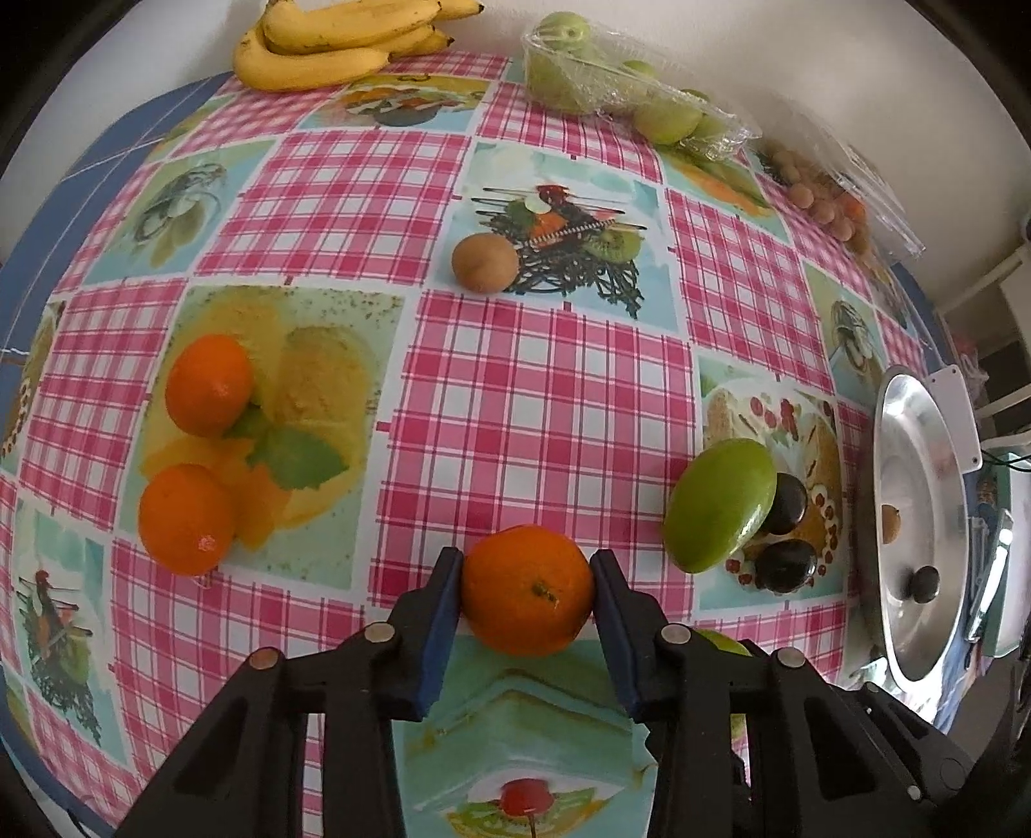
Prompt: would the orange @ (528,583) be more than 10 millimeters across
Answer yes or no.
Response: yes

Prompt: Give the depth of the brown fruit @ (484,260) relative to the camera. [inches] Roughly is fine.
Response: It's roughly 5 inches from the lens.

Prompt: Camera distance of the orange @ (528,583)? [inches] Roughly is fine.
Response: It's 4 inches away.

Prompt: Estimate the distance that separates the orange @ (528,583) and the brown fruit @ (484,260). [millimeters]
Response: Close to 113 millimeters.

